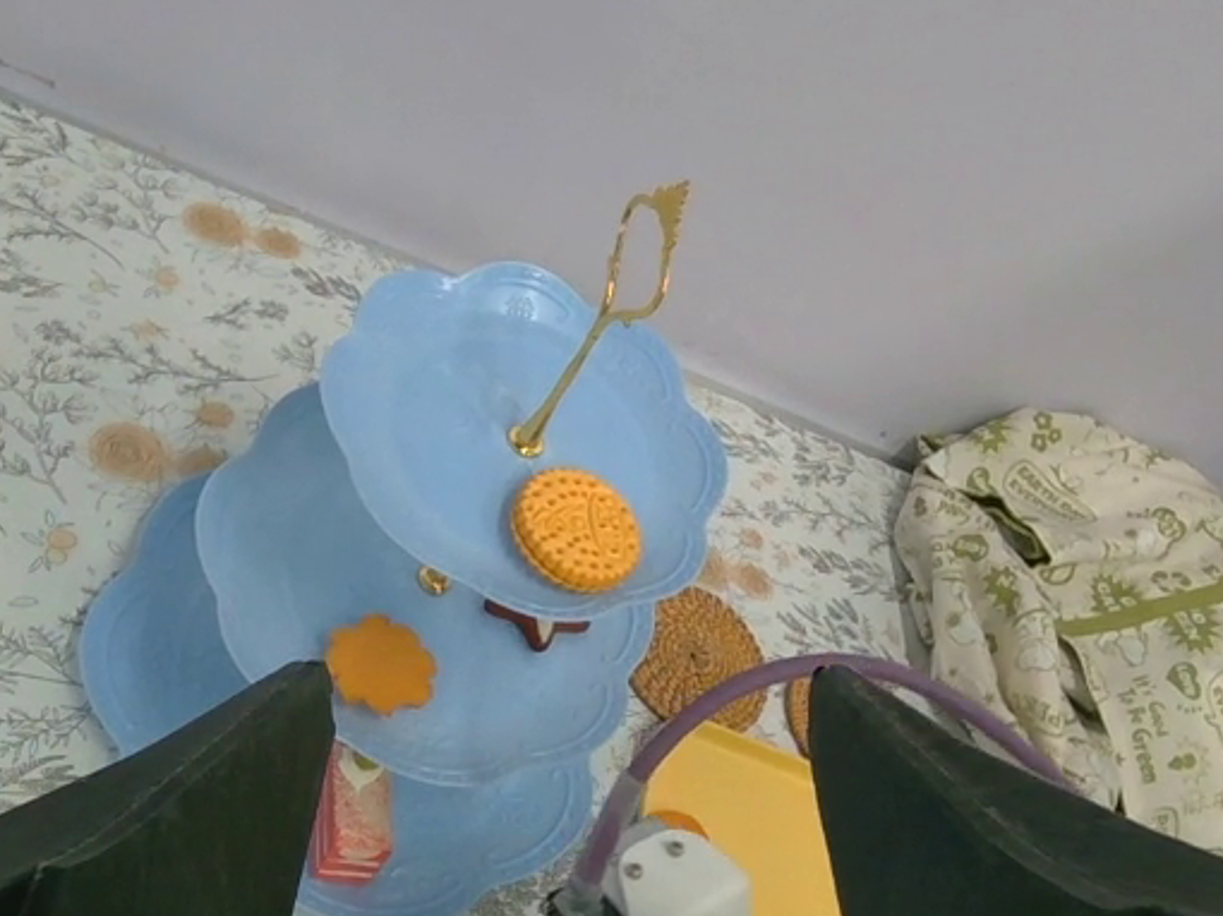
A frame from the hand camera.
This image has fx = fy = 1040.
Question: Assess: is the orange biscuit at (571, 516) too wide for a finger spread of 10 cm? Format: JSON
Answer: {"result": false}

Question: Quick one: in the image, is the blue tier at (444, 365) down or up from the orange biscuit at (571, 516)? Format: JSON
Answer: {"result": "up"}

